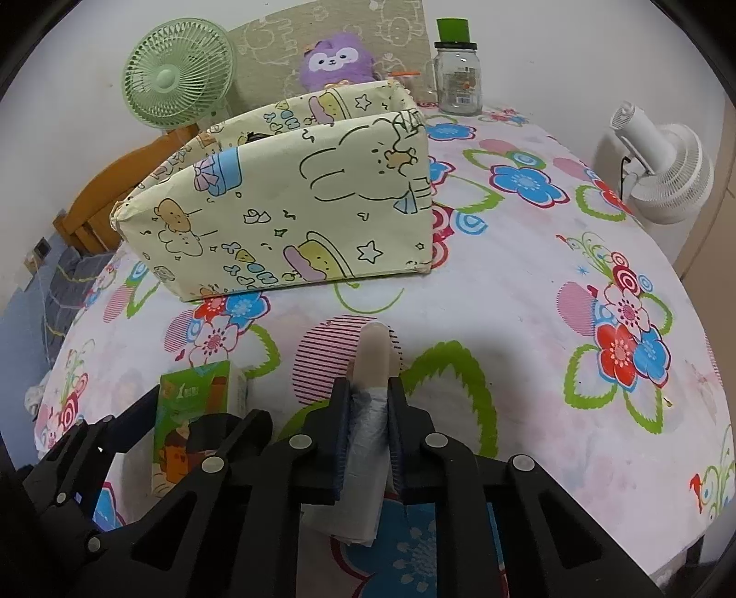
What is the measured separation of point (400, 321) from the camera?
15.2 centimetres

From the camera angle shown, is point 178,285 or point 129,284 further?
point 129,284

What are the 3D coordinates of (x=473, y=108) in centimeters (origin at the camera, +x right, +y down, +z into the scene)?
(18.0, -34.7, 35.7)

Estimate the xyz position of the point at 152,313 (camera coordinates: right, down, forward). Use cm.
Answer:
(-19.2, -0.2, 20.3)

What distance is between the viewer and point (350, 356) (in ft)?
0.475

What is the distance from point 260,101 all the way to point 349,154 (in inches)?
23.44

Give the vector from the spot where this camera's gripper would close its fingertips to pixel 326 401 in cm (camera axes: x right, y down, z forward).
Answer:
(-2.0, 0.5, 0.4)

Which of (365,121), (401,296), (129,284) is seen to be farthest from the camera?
(129,284)

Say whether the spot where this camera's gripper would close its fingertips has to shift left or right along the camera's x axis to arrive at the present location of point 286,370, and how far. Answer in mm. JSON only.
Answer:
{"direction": "left", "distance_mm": 44}

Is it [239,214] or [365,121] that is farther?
[239,214]

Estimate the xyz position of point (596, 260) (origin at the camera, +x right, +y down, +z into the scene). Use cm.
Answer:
(16.7, -4.0, 15.1)

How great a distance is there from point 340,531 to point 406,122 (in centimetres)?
15.9

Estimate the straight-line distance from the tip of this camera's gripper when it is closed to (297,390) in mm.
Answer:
37

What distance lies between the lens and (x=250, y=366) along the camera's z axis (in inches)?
5.97

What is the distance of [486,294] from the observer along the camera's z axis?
0.500 feet

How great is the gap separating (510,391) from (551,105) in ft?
2.255

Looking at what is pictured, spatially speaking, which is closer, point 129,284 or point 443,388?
point 443,388

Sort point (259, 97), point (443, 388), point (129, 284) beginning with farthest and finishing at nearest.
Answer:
point (259, 97), point (129, 284), point (443, 388)

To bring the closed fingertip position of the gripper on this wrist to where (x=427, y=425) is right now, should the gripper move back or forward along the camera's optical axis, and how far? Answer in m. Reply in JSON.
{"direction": "back", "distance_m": 0.041}

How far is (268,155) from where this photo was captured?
104mm

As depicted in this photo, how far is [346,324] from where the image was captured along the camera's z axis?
15.7 cm

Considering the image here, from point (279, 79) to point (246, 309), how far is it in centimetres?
56.9

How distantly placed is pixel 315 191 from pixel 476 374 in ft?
0.376

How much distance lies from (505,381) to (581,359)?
1.90 inches

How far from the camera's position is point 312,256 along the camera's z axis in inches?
6.11

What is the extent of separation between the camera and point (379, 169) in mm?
112

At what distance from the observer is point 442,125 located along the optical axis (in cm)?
34.3
